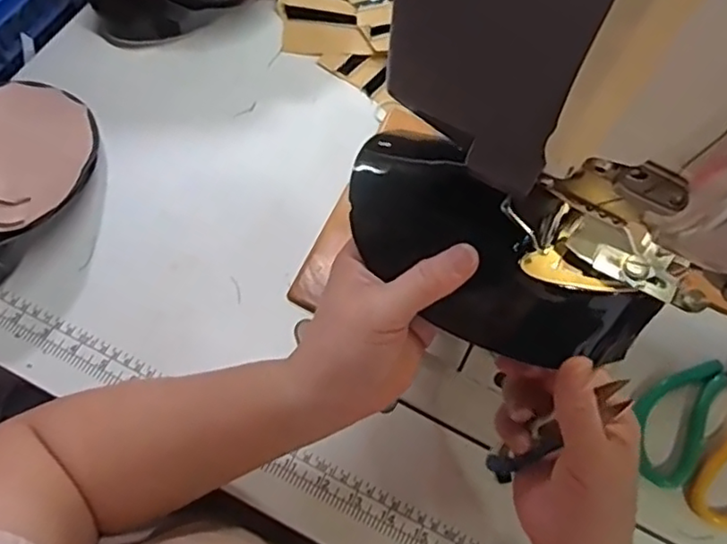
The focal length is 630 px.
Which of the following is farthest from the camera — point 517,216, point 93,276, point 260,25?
point 260,25

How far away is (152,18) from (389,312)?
39.7cm

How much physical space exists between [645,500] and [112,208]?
46.9 cm

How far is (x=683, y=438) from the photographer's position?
18.32 inches

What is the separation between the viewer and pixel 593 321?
1.087 ft

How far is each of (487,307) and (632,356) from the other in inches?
8.74

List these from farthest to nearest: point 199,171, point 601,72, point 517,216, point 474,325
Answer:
point 199,171
point 474,325
point 517,216
point 601,72

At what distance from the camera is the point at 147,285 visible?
0.494m

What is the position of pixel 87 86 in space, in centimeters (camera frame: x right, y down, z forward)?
(-24.6, -16.6, 56.4)

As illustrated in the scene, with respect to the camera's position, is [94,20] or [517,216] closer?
[517,216]

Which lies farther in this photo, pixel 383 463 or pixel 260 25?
pixel 260 25

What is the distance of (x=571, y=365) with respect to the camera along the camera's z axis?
1.004ft

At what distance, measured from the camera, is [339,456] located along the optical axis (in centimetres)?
45.1

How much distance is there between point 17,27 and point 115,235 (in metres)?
0.236

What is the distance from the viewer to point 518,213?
0.967 ft

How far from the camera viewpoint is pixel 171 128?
555 mm

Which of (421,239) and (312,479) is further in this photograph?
(312,479)

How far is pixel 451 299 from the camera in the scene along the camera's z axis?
323mm

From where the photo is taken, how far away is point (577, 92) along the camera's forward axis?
159 millimetres

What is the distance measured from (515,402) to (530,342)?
0.043 m

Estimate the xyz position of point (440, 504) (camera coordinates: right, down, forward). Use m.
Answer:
(0.054, 0.163, 0.444)

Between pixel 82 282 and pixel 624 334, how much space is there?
15.21 inches

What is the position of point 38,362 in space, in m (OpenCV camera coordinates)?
(-0.236, 0.066, 0.459)
